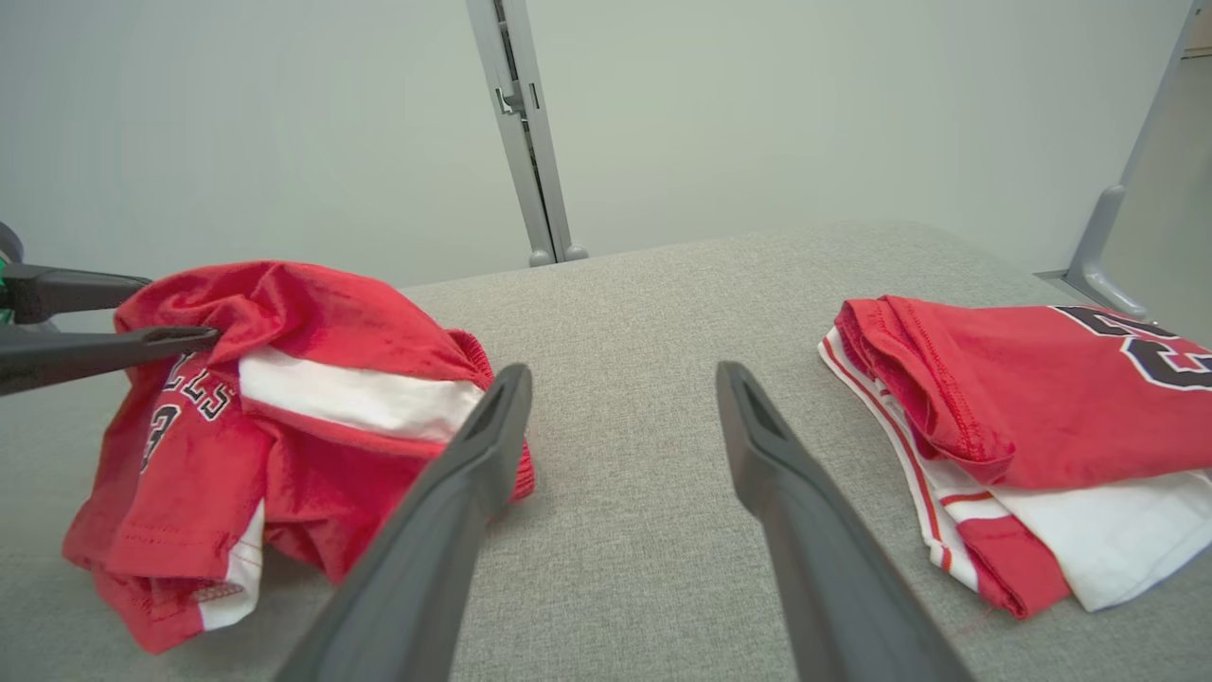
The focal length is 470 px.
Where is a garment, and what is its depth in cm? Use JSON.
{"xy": [303, 332], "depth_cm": 24.0}
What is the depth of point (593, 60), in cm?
68.2
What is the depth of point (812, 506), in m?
0.07
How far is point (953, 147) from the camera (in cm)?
73.7
